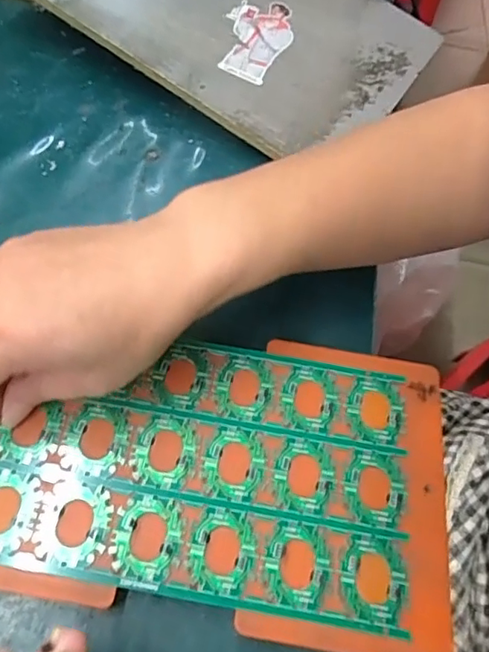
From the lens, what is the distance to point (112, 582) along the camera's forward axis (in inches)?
9.50

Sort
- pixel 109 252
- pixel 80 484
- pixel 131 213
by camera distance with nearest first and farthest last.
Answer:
pixel 109 252
pixel 80 484
pixel 131 213

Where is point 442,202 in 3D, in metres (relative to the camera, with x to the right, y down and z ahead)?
(0.099, -0.062, 0.278)

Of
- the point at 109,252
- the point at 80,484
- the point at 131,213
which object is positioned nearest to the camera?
the point at 109,252

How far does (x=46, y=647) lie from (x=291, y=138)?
1.043 feet

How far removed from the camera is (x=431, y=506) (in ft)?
0.903

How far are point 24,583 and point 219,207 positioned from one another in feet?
0.612

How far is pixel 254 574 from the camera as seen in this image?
0.821ft

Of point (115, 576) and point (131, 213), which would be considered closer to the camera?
point (115, 576)

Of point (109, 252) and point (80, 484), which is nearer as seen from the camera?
point (109, 252)

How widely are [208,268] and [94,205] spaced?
0.493 ft

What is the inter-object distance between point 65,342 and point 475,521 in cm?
25.1

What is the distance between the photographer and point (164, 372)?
0.944 ft

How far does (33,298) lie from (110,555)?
12.1 cm

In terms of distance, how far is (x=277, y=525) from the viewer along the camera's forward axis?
0.855 feet

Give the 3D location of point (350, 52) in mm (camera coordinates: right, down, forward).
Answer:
(82, -211, 418)

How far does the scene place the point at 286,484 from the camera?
0.884 feet

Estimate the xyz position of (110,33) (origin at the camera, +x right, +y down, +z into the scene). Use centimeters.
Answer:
(-9.6, -20.9, 37.7)

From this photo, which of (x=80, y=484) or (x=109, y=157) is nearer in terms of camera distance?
(x=80, y=484)

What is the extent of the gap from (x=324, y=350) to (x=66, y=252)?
0.487ft

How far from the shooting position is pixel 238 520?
10.21 inches

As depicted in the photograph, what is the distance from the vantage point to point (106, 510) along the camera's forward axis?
254 millimetres

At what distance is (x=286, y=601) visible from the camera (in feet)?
0.810
